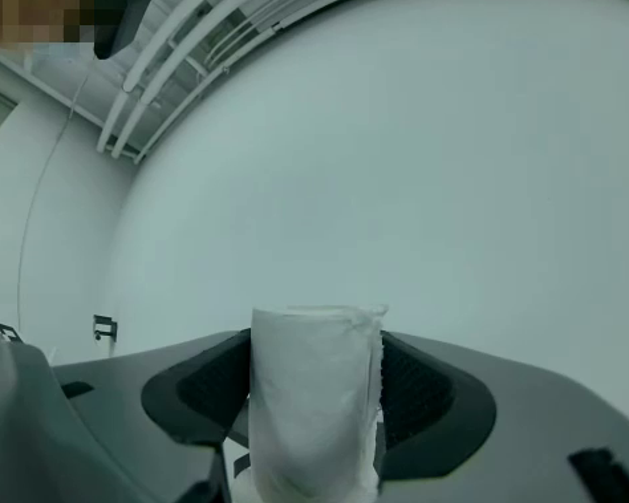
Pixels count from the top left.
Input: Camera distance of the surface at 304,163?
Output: 339mm.
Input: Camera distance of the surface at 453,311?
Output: 176mm.
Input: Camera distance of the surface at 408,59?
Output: 293mm.
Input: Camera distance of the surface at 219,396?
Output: 65mm.
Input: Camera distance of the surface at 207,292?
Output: 371mm.
